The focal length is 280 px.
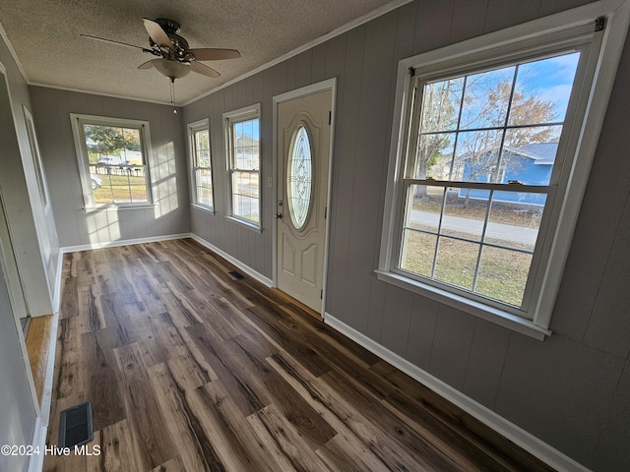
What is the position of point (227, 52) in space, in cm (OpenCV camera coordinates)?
(-66, -139, 209)

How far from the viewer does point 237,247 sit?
4.04m

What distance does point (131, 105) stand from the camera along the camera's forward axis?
4.62 meters

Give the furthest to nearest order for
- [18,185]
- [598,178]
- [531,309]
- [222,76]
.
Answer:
[222,76]
[18,185]
[531,309]
[598,178]

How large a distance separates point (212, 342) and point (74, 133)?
421cm

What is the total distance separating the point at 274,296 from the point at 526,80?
2.82m

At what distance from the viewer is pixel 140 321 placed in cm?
262

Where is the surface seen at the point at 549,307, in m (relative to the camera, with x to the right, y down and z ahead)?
(1.16, 0.35, 1.36)

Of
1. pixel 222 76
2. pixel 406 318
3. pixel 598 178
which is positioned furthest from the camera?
pixel 222 76

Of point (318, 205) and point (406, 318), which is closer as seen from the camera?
point (406, 318)

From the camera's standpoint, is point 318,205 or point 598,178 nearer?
point 598,178

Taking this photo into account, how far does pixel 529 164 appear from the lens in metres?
1.42

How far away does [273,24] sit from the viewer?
2.14 metres

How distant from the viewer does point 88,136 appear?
4.39m

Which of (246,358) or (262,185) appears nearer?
(246,358)

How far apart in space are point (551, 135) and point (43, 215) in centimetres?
461

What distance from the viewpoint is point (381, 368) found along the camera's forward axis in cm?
210

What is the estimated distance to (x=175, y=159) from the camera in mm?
5191

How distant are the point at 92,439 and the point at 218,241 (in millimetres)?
3287

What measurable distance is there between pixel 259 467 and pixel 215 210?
378 centimetres

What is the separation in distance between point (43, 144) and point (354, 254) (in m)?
4.88

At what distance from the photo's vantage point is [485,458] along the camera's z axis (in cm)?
146

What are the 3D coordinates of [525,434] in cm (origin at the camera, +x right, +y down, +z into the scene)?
(116, 109, 152)
